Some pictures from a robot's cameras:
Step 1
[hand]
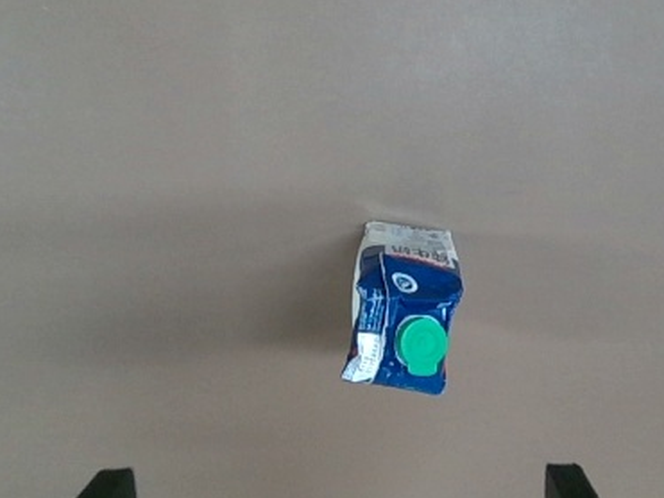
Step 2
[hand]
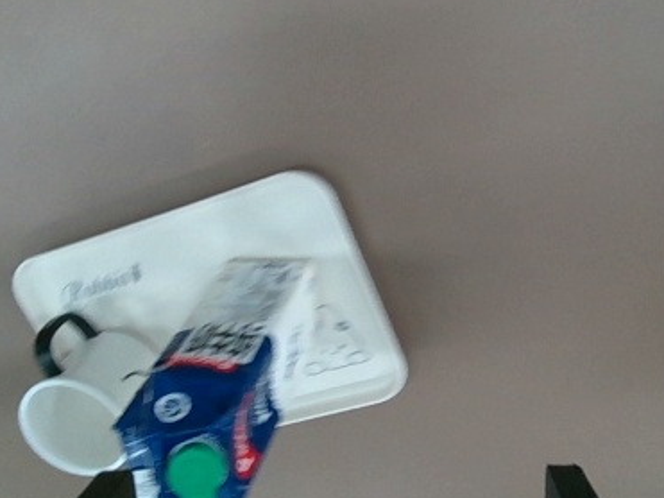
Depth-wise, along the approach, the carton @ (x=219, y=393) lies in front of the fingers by 24.7 cm.
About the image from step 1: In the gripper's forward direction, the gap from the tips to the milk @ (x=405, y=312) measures 25.9 cm.
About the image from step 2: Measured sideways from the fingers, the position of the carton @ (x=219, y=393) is 8.8 cm to the left.
